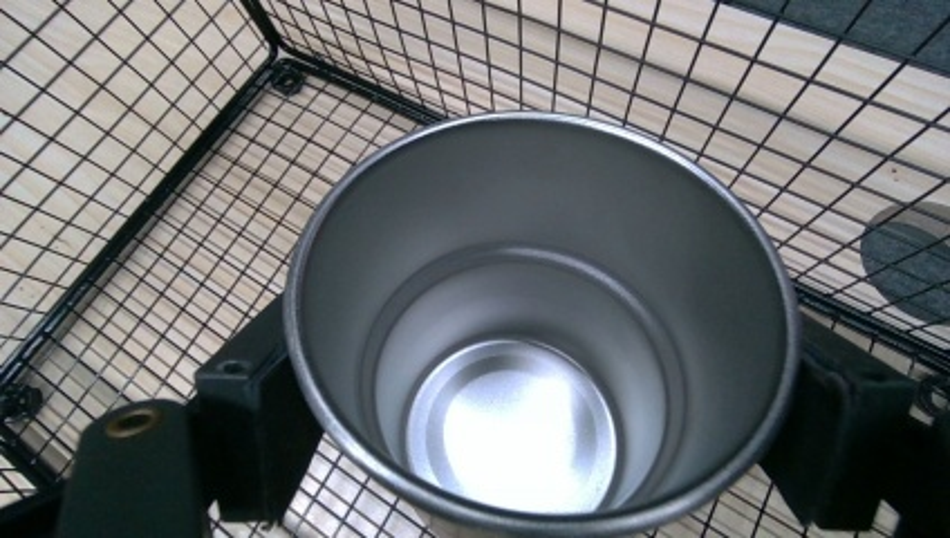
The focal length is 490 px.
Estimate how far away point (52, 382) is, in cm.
19.7
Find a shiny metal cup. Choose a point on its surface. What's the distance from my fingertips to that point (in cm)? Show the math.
Where the fingertips would meet: at (512, 306), depth ≈ 11.2 cm
Shiny metal cup: at (543, 314), depth ≈ 12.1 cm
Forward = object depth - fingertip depth = 12.1 - 11.2 = 0.9 cm
Right of the fingertips ≈ 0.8 cm
Down from the fingertips ≈ 0.3 cm
Distance = √(forward² + right² + down²) = √(0.9² + 0.8² + 0.3²) = 1.2 cm
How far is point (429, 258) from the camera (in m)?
0.108
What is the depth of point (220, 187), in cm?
22.0
